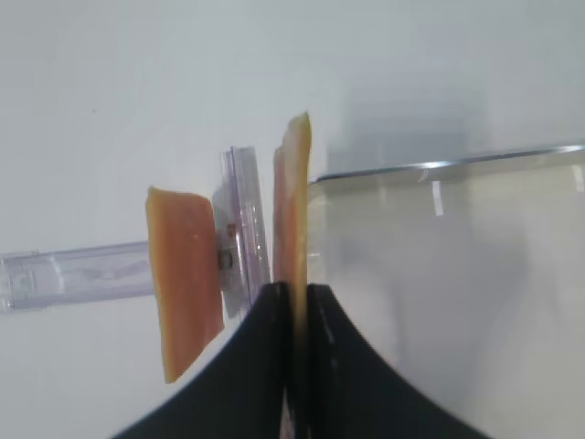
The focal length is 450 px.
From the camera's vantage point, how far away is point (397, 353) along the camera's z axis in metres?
0.282

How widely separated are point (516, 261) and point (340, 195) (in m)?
0.113

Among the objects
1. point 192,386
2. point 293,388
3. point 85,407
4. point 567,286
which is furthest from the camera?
point 85,407

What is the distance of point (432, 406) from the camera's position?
6.6cm

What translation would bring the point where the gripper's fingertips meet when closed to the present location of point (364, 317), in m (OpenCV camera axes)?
(0.043, 0.046, 0.162)

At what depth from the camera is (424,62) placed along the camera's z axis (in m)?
0.268

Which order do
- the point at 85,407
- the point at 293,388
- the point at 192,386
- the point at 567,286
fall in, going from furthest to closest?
the point at 85,407 → the point at 567,286 → the point at 293,388 → the point at 192,386

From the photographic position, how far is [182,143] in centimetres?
28.4

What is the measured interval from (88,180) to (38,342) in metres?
0.114

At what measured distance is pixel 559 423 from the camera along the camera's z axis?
274mm

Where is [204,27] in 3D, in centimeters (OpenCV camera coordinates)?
(-5.6, -10.7, 28.0)

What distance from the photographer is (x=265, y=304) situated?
4.04 inches

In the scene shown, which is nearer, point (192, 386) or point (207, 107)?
point (192, 386)

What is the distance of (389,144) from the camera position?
0.273m

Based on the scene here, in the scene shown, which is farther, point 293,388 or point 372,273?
point 372,273

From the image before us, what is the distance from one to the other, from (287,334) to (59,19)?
0.922ft

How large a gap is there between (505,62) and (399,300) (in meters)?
0.155

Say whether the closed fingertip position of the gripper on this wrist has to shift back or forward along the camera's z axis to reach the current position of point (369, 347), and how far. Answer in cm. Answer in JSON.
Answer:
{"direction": "back", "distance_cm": 3.5}

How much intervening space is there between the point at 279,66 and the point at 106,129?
0.117 m

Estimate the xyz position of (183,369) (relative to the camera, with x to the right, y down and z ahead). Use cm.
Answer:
(-4.9, 7.4, 19.8)

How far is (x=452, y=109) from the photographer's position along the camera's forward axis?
26.8cm

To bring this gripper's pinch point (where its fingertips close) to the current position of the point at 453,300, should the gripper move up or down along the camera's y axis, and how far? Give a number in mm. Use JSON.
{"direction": "down", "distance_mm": 33}

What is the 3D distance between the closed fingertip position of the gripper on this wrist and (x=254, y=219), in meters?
0.162

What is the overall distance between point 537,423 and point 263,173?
0.227 metres

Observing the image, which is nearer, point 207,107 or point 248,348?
point 248,348

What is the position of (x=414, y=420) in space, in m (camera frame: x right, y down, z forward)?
(0.016, 0.030, 0.062)

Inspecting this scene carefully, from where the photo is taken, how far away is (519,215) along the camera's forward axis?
0.272 meters
